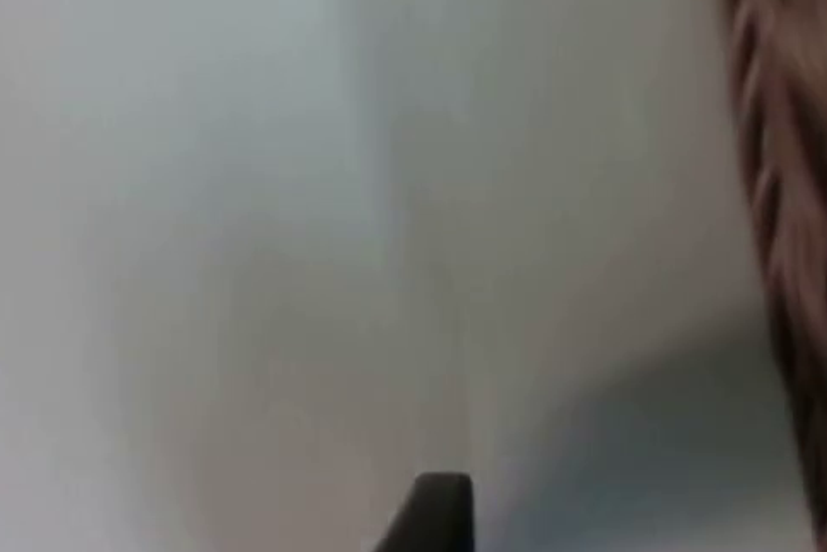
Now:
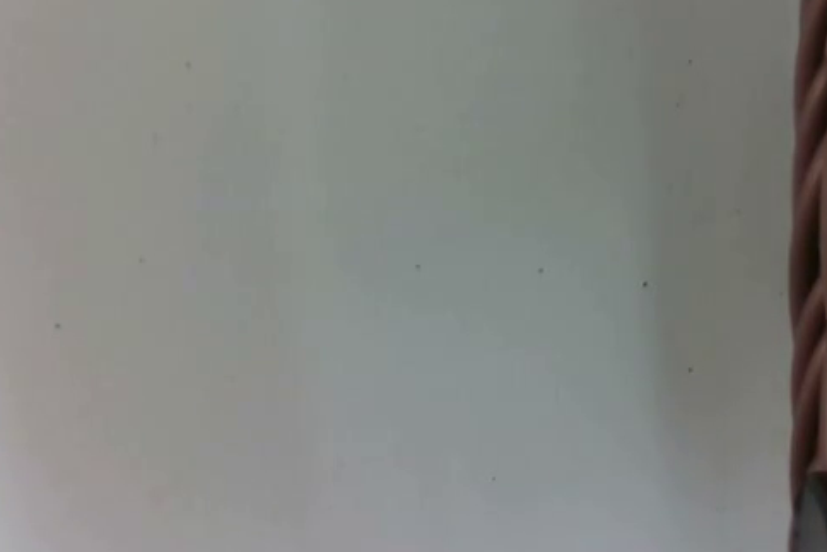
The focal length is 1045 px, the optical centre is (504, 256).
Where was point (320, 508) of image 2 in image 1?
out of view
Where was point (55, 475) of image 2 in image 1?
out of view
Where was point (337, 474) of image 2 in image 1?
out of view
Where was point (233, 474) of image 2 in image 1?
out of view
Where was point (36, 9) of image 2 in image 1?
out of view
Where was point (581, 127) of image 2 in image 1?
out of view
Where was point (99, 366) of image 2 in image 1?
out of view
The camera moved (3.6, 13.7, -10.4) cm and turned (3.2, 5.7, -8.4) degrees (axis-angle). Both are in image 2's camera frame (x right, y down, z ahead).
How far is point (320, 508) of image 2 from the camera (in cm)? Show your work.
In image 1: out of view, so can't triangulate
Depth by eye ≈ 24.3 cm
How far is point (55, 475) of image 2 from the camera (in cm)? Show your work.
In image 1: out of view, so can't triangulate
Depth by eye ≈ 22.0 cm
